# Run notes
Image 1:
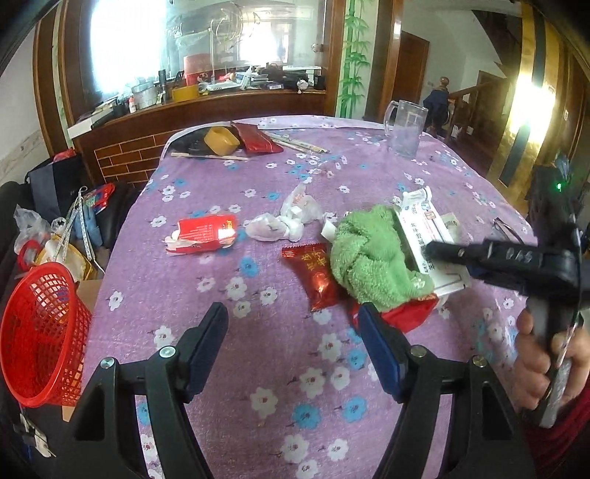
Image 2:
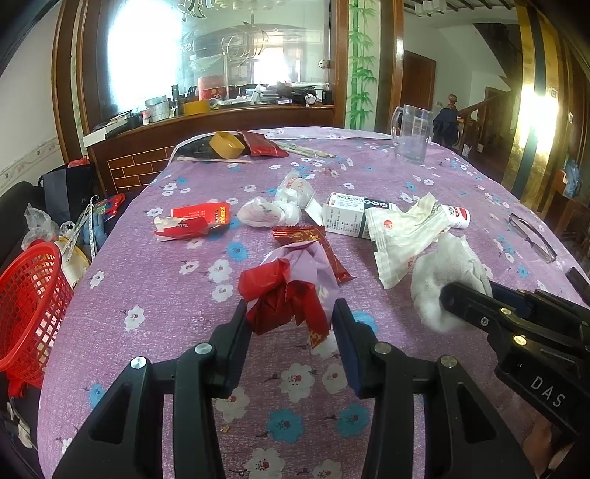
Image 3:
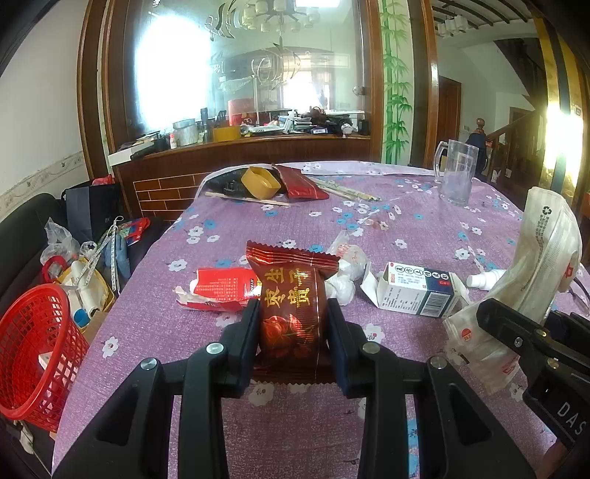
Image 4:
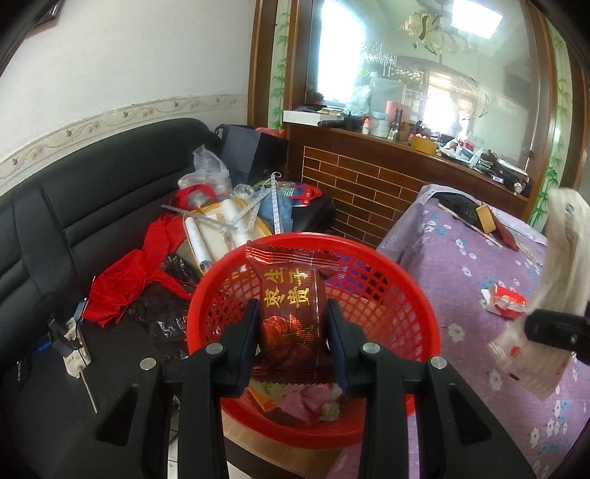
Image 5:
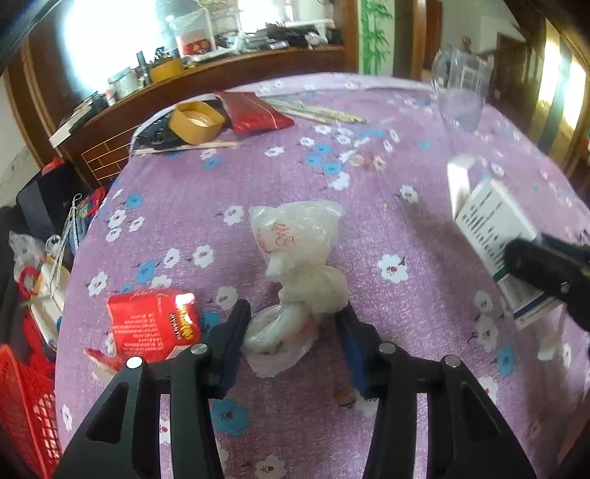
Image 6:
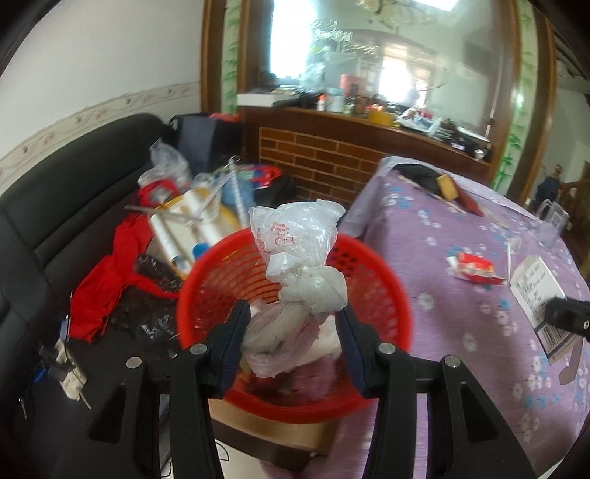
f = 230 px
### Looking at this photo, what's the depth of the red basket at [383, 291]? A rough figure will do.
The distance from the camera to the red basket at [383, 291] is 0.22 m.

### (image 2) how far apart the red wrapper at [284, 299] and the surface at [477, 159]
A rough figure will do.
The red wrapper at [284, 299] and the surface at [477, 159] are 3.61 m apart.

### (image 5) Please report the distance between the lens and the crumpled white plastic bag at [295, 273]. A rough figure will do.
The scene depth at the crumpled white plastic bag at [295, 273] is 0.11 m.

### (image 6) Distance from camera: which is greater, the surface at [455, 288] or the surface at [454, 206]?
Measured from the camera, the farther of the surface at [455, 288] and the surface at [454, 206] is the surface at [454, 206].

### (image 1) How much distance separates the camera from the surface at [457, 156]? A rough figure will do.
The surface at [457, 156] is at a depth of 0.58 m.

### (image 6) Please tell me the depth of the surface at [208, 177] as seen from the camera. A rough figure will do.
From the lens, the surface at [208, 177] is about 0.85 m away.

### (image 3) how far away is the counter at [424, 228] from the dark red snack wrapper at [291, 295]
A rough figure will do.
From the dark red snack wrapper at [291, 295] to the counter at [424, 228] it is 0.32 m.

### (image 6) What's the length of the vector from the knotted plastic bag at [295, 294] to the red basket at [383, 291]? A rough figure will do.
Straight-line distance, the knotted plastic bag at [295, 294] to the red basket at [383, 291]: 0.15 m.

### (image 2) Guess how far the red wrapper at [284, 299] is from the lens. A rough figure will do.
Relative to the camera, the red wrapper at [284, 299] sits at a depth of 0.10 m.

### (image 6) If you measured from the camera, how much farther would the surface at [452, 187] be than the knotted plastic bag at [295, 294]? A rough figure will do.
The range offset of the surface at [452, 187] beyond the knotted plastic bag at [295, 294] is 0.33 m.

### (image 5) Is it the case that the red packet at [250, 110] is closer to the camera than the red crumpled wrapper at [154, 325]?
no

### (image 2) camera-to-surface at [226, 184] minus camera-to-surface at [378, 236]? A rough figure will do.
The surface at [226, 184] is farther from the camera than the surface at [378, 236] by 0.17 m.

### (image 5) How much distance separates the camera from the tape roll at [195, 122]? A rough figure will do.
The tape roll at [195, 122] sits 0.25 m from the camera.

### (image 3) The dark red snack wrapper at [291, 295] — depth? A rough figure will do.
The estimated depth of the dark red snack wrapper at [291, 295] from the camera is 0.10 m.

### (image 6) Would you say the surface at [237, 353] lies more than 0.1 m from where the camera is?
no

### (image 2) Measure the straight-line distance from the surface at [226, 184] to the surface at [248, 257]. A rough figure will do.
Taking depth into account, the surface at [226, 184] and the surface at [248, 257] are 0.19 m apart.

